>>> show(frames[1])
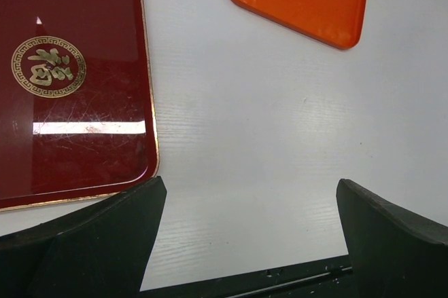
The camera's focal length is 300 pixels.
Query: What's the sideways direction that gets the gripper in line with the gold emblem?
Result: left
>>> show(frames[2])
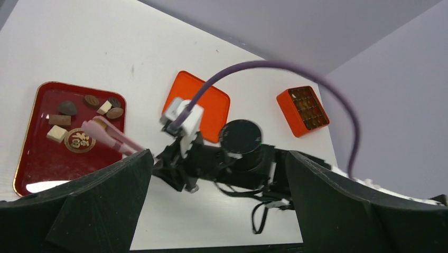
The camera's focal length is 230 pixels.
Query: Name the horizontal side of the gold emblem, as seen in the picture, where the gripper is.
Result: right
